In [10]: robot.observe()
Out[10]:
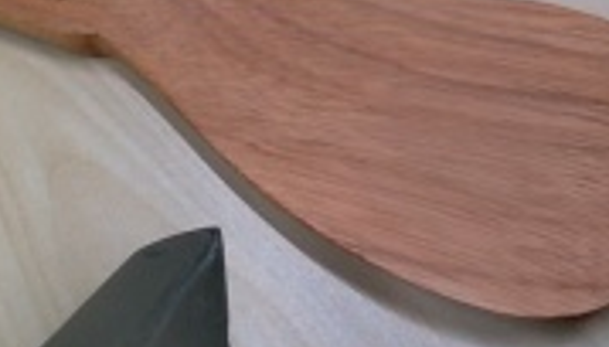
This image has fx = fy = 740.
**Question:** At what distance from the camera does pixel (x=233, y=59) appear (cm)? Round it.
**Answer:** Pixel (x=233, y=59) has a depth from the camera of 16 centimeters.

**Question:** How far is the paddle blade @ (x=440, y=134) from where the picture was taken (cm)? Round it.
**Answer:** The range from the camera to the paddle blade @ (x=440, y=134) is 15 centimeters.

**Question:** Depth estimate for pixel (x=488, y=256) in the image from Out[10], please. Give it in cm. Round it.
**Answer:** Along the camera's viewing axis, pixel (x=488, y=256) in the image from Out[10] is 13 centimeters out.

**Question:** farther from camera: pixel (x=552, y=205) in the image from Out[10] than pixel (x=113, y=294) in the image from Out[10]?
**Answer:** Yes.

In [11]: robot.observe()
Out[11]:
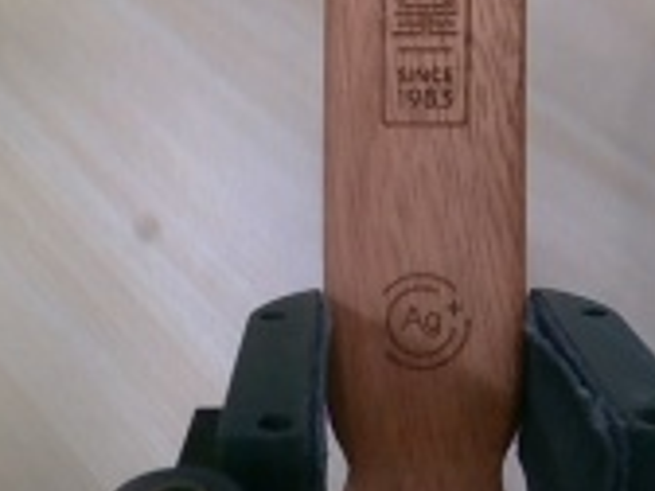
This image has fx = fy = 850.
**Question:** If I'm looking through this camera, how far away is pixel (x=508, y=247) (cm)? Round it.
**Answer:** Pixel (x=508, y=247) sits 9 centimeters from the camera.

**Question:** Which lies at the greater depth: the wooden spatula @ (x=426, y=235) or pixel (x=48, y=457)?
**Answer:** When the wooden spatula @ (x=426, y=235) and pixel (x=48, y=457) are compared by camera distance, the farther is pixel (x=48, y=457).

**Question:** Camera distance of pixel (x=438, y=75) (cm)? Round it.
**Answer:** The range from the camera to pixel (x=438, y=75) is 9 centimeters.

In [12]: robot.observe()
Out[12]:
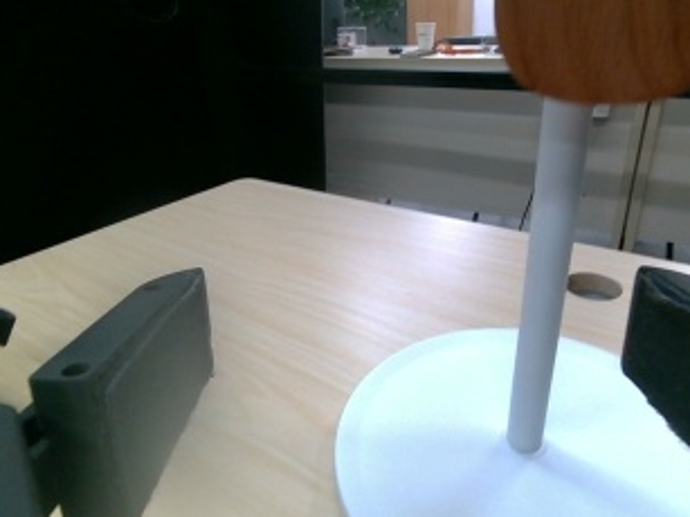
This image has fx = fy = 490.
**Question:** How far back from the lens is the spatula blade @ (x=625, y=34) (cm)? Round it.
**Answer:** Seen from the camera, the spatula blade @ (x=625, y=34) lies at a depth of 15 centimeters.

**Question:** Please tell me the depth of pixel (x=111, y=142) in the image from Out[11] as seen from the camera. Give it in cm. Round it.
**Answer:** From the lens, pixel (x=111, y=142) in the image from Out[11] is about 20 centimeters away.

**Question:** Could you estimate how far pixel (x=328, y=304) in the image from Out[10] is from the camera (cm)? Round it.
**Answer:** From where the picture was taken, pixel (x=328, y=304) in the image from Out[10] is about 13 centimeters away.

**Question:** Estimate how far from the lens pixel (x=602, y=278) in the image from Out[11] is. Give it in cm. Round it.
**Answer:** Pixel (x=602, y=278) in the image from Out[11] sits 16 centimeters from the camera.

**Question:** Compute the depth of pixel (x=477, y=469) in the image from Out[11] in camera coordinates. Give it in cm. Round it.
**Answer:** The z-distance from the camera to pixel (x=477, y=469) in the image from Out[11] is 9 centimeters.

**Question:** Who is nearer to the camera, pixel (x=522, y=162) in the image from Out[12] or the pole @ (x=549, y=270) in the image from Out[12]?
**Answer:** From the camera's viewpoint, the closer of pixel (x=522, y=162) in the image from Out[12] and the pole @ (x=549, y=270) in the image from Out[12] is the pole @ (x=549, y=270) in the image from Out[12].

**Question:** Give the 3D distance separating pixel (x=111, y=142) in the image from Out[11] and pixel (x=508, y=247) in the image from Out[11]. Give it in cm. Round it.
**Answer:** From pixel (x=111, y=142) in the image from Out[11] to pixel (x=508, y=247) in the image from Out[11] it is 13 centimeters.

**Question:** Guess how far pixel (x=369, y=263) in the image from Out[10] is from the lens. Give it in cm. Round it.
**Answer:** Relative to the camera, pixel (x=369, y=263) in the image from Out[10] sits at a depth of 13 centimeters.

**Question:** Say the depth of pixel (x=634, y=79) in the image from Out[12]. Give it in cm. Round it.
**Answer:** From where the picture was taken, pixel (x=634, y=79) in the image from Out[12] is about 15 centimeters away.

